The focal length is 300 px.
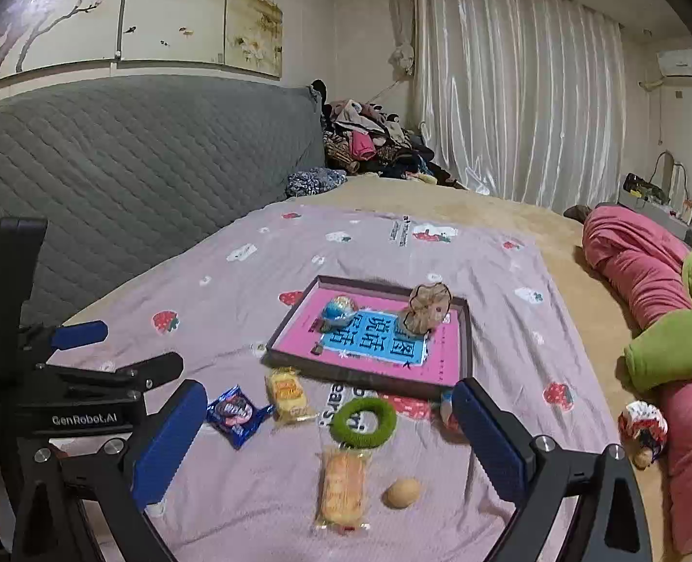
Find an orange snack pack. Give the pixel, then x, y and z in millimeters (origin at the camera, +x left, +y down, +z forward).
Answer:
(342, 487), at (1, 201, 240)

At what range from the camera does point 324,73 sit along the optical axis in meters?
2.147

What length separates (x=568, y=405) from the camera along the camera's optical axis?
0.330 m

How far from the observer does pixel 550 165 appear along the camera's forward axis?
211.9cm

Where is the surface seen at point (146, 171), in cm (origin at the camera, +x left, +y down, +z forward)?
(56.0, -32.0, 66.3)

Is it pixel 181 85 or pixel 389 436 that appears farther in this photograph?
pixel 181 85

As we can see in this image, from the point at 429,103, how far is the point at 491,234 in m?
1.944

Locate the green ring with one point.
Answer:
(363,422)

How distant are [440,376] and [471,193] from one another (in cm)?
136.4

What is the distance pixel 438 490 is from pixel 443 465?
3.4 cm

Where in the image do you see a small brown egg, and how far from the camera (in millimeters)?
[402, 492], 236 millimeters

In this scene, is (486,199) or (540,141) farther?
(540,141)

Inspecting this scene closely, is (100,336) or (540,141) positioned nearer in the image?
(100,336)

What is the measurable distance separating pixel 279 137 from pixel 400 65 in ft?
5.686

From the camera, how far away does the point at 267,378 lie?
412 mm

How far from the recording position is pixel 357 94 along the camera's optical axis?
7.916ft

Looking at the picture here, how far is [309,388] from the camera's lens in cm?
40.3

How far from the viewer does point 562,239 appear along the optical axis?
99.3cm

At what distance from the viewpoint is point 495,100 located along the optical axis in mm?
1985

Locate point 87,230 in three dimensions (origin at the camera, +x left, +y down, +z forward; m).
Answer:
(0.620, -0.134, 0.510)

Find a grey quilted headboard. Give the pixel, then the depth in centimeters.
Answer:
(116, 175), 57.3 centimeters

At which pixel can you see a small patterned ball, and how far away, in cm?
[340, 311], 49.1 cm
